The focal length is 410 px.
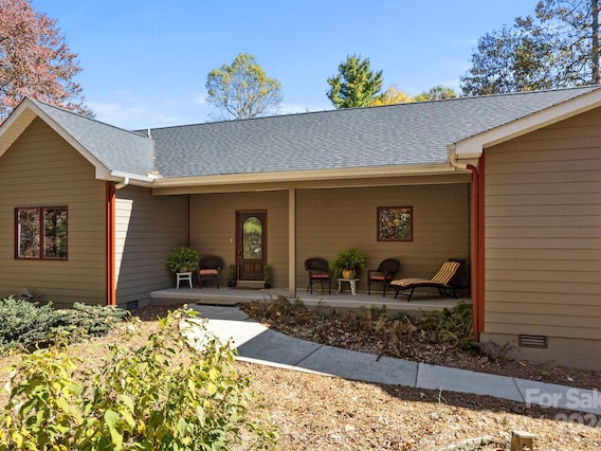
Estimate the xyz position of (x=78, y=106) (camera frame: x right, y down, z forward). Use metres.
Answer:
(-8.80, -4.72, 16.17)

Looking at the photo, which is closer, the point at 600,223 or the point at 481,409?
the point at 481,409

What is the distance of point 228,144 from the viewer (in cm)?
1101

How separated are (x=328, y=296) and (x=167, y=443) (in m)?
6.91

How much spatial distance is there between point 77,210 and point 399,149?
699 cm

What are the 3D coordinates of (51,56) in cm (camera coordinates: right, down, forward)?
(-893, -605, 1460)

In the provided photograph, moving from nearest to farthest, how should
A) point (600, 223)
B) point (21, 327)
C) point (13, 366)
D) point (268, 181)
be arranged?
point (13, 366), point (600, 223), point (21, 327), point (268, 181)

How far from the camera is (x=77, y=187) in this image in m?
8.81

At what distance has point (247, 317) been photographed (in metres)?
8.01

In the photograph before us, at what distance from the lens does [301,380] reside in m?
4.99

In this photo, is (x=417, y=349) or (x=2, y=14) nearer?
(x=417, y=349)

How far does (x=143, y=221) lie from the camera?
31.0 ft

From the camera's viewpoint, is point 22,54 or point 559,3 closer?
point 22,54

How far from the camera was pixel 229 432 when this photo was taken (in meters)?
2.73

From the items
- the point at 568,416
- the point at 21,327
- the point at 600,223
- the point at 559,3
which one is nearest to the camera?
the point at 568,416

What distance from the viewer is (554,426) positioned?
3932mm

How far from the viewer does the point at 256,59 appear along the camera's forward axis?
30044 mm

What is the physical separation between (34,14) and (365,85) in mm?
20933

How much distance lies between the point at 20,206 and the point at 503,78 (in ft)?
72.3

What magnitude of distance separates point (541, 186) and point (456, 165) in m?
1.21

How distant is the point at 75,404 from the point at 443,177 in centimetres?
687

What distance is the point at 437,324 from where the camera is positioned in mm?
7084

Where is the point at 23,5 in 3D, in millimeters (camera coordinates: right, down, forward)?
(-9286, -7369, 13661)
